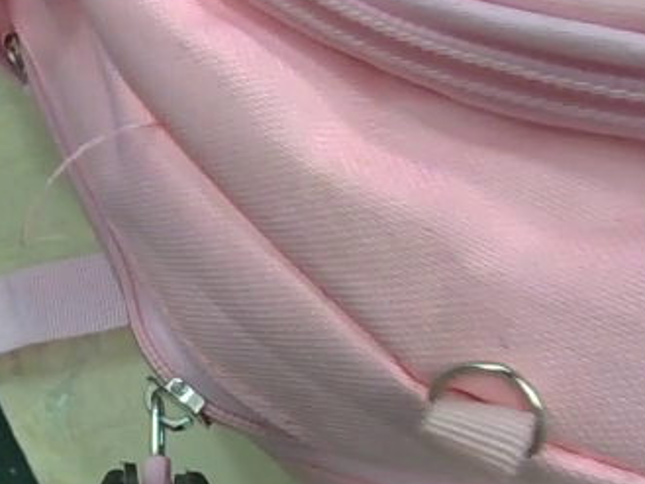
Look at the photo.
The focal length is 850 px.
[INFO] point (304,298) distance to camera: 14 cm
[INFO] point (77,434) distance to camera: 26 cm
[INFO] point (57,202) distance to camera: 29 cm
